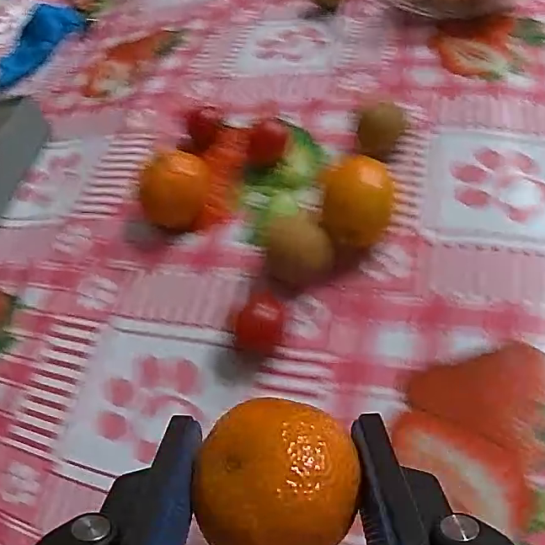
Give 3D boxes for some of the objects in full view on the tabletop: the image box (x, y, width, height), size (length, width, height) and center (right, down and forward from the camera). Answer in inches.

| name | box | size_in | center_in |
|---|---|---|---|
| red cherry tomato | [230, 291, 56, 65] | [0.8, 0.6, 0.7] | [-0.1, 0.8, 7.3] |

